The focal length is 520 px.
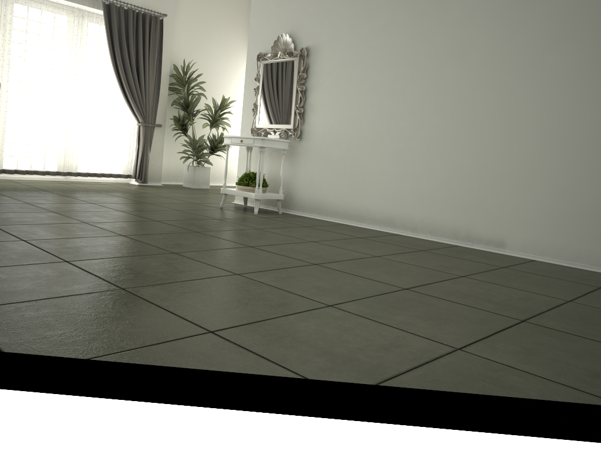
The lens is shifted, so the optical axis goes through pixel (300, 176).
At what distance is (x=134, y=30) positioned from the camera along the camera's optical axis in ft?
25.0

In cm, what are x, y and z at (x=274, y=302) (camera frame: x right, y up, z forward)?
(-11, -53, 217)

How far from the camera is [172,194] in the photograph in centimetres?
686

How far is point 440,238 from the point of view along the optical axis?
449 centimetres

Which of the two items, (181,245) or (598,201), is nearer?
(181,245)

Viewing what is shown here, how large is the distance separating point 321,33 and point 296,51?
1.19 feet

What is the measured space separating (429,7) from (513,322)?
3.28 meters

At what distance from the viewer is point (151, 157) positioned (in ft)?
27.0

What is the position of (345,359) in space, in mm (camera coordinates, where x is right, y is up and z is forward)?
(139, -564, 1602)

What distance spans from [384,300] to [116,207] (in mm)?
3414

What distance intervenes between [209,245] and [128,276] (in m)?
1.01

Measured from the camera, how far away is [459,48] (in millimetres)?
4430

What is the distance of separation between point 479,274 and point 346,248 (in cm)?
95

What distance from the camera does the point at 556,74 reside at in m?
3.88

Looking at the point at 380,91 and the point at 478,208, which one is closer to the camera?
the point at 478,208

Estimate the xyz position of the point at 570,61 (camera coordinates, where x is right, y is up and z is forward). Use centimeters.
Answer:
(199, 84, 382)

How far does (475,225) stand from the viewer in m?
4.27

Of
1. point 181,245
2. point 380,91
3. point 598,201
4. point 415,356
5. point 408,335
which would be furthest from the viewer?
point 380,91

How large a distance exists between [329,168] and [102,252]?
9.67ft

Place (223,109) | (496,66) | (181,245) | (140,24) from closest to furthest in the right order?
(181,245)
(496,66)
(140,24)
(223,109)

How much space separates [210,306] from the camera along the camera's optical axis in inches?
79.7

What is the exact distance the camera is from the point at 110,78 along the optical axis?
7.55 metres

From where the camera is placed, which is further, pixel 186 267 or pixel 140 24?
pixel 140 24
